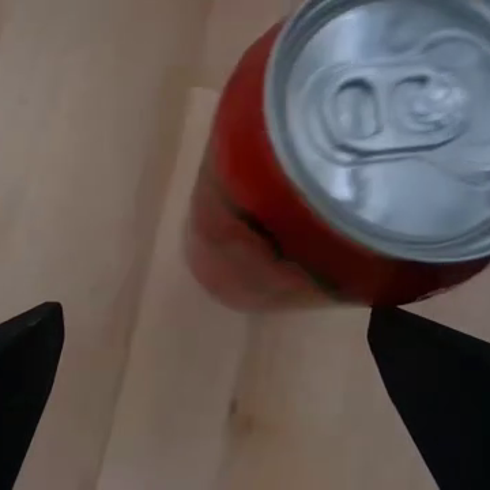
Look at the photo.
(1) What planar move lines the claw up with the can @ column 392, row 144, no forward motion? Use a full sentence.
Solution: To line the gripper up with the can @ column 392, row 144, it should move 2.6 cm right and 4.7 cm up.
